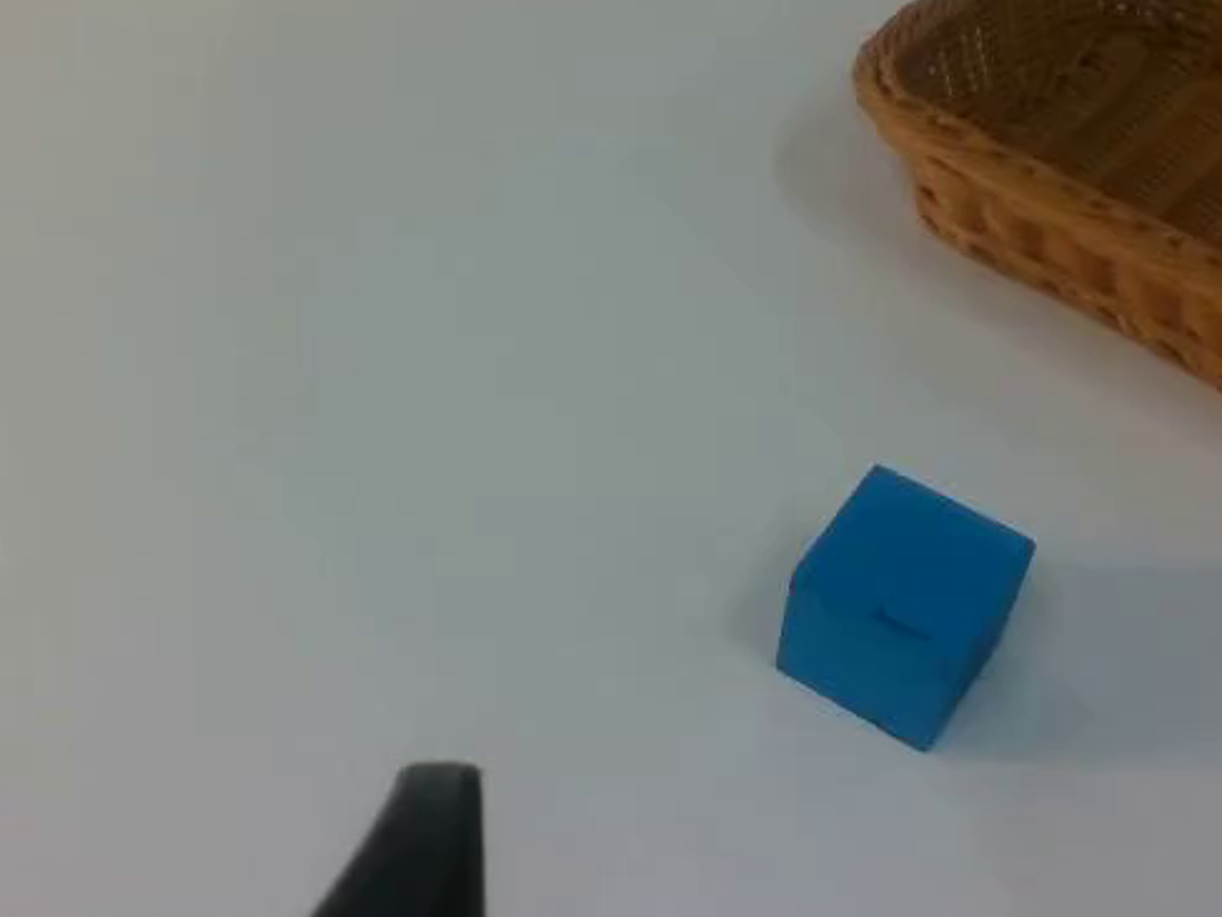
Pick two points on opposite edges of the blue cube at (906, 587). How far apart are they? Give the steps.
True size ≈ 6.7 cm
Edges: (839, 706), (956, 502)
Size in the image = √((956 - 839)² + (706 - 502)²) = 235 px
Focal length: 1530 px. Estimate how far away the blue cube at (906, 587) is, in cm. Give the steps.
Depth = focal length × true size / size in the image = 1530 × 6.7 / 235 = 43.6 cm
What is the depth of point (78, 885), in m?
0.414
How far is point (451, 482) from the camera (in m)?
0.501
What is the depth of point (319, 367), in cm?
53.5
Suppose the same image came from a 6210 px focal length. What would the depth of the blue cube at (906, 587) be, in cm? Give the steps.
Depth = focal length × true size / size in the image = 6210 × 6.7 / 235 = 177.1 cm
